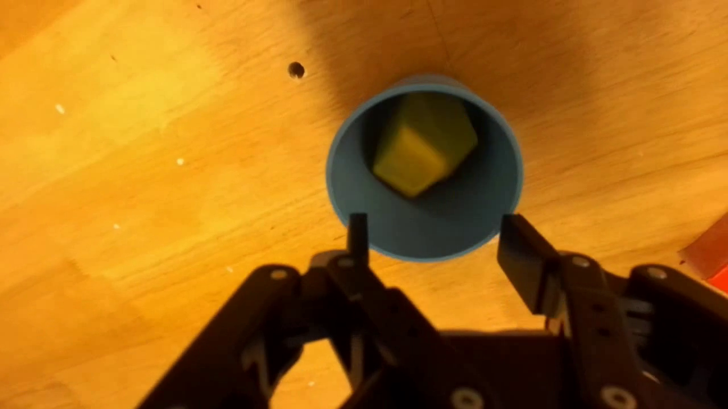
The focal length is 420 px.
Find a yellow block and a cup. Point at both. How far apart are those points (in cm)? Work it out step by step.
Yellow block: at (414, 162), depth ≈ 21.7 cm
Cup: at (345, 171), depth ≈ 19.8 cm
Gap in the image plane ≈ 3.6 cm
Depth gap = 21.7 − 19.8 = 1.9 cm
Distance = √(gap in the image plane² + depth gap²) = √(3.6² + 1.9²) = 4.1 cm
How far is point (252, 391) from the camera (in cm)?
7.8
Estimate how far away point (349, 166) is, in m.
0.20
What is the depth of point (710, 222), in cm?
24.1
